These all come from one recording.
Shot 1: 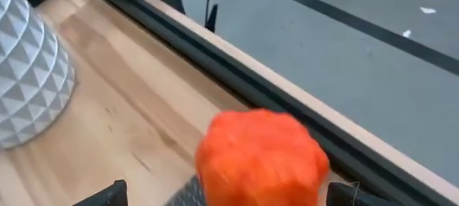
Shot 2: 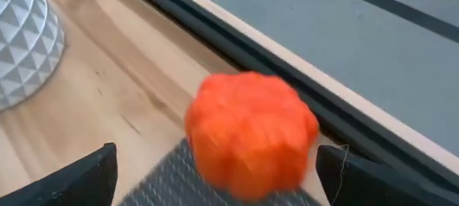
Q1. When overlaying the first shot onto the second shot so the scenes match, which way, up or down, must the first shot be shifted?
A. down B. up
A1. B

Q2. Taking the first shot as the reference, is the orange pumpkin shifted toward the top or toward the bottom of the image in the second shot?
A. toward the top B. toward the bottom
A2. A

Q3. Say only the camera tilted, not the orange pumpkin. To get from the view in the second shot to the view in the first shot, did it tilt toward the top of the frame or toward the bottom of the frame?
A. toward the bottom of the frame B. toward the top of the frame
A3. B

